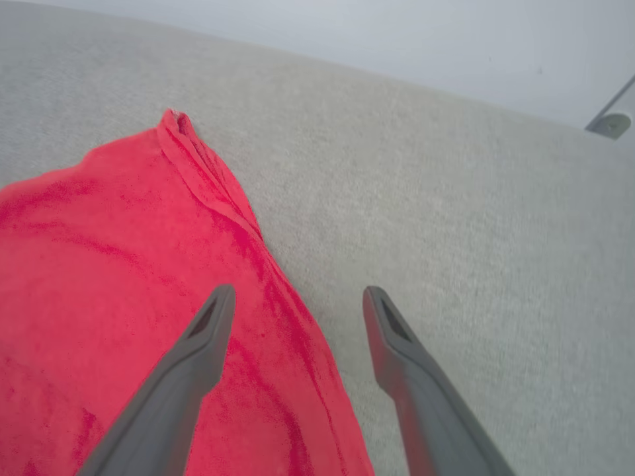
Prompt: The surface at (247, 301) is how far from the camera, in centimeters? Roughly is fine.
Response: About 21 centimeters.

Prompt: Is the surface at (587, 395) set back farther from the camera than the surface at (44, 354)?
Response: Yes.

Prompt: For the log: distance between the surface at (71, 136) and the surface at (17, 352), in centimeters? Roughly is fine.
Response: About 18 centimeters.

